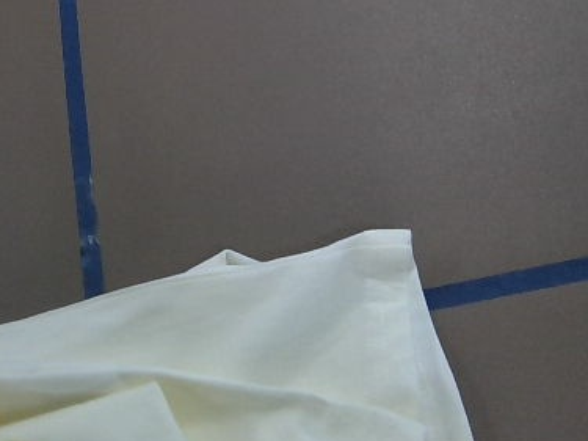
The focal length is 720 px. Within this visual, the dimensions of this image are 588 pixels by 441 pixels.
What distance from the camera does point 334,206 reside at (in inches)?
13.51

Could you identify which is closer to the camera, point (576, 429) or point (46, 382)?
point (576, 429)

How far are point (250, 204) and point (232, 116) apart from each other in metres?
0.048

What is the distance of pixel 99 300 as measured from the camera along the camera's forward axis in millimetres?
336

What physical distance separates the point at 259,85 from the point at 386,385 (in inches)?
6.27

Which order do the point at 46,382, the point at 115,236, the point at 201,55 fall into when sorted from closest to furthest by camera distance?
the point at 46,382, the point at 115,236, the point at 201,55

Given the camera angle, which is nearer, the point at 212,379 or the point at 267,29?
the point at 212,379

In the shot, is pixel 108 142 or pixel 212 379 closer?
pixel 212 379

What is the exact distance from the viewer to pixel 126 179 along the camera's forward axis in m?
0.360

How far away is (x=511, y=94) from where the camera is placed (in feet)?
1.146

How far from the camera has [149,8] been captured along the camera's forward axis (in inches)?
15.34

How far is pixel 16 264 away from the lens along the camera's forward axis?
353 millimetres

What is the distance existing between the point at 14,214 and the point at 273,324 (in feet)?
0.480

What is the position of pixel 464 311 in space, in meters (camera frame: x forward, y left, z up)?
(0.322, -0.074, -0.039)

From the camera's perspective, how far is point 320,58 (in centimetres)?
36.8

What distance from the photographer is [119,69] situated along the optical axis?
0.380m

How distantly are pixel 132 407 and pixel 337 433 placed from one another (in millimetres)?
88

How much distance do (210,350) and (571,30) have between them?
231mm

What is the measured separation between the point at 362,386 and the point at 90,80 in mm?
211

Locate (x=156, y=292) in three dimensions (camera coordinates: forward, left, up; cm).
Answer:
(33.2, 6.3, -3.3)

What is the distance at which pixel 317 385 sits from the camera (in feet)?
1.024

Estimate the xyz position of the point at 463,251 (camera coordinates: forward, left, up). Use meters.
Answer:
(0.330, -0.076, -0.014)

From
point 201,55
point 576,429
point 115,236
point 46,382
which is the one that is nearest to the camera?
point 576,429
